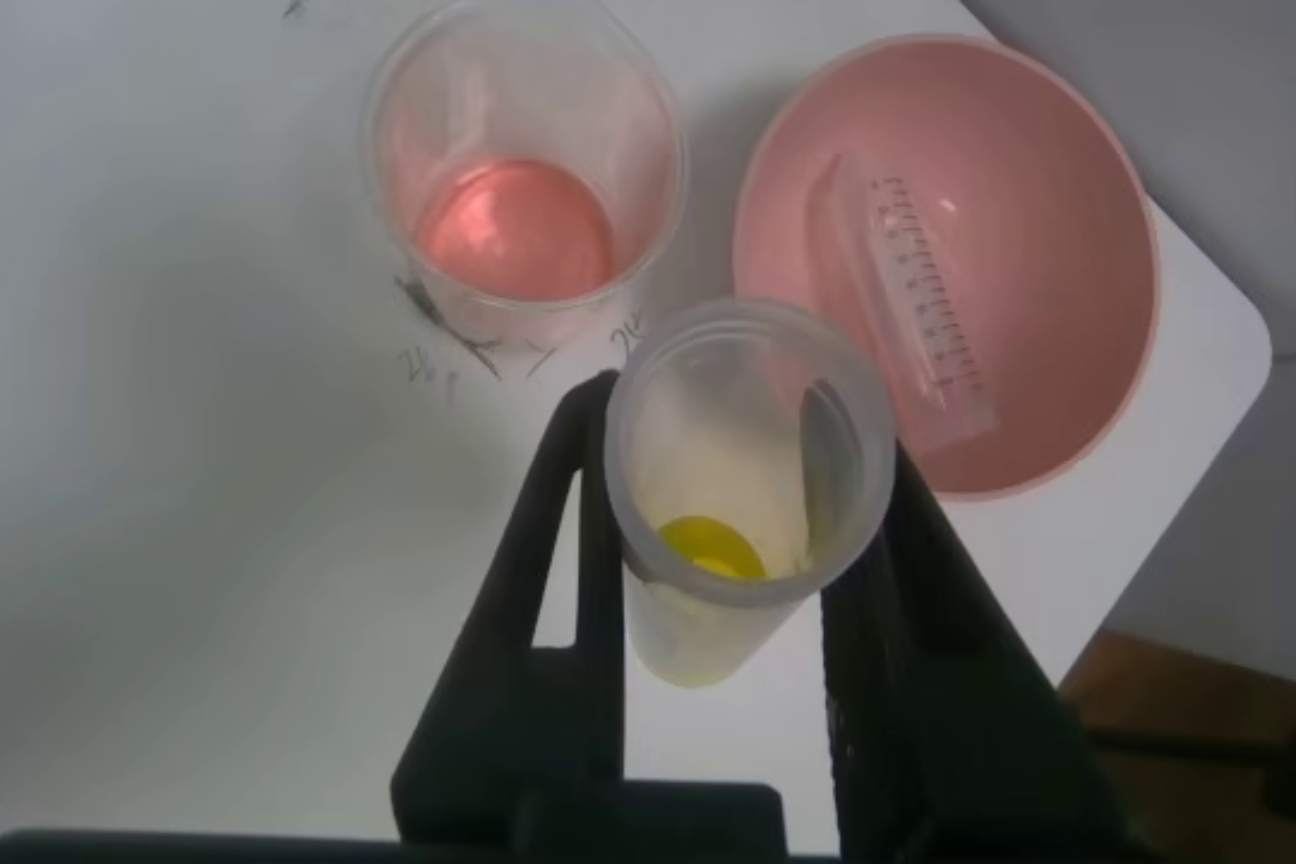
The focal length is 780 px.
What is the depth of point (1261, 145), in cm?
29.9
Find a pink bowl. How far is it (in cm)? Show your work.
Position in the image: (946, 106)
Opposite edges: (803, 89), (1122, 408)
Size in pixels = sqrt((1122 - 803)^2 + (408 - 89)^2) = 451 px
Actual size: about 14.7 cm
Depth = focal length * actual size / size in pixels = 780 * 14.7 / 451 = 25.4 cm
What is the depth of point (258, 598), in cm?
27.2
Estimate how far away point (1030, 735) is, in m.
0.07
